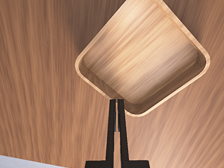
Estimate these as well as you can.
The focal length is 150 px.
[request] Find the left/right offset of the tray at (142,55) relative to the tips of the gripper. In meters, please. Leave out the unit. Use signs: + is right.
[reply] +0.028
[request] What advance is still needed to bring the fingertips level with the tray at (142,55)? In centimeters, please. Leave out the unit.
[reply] 1.9
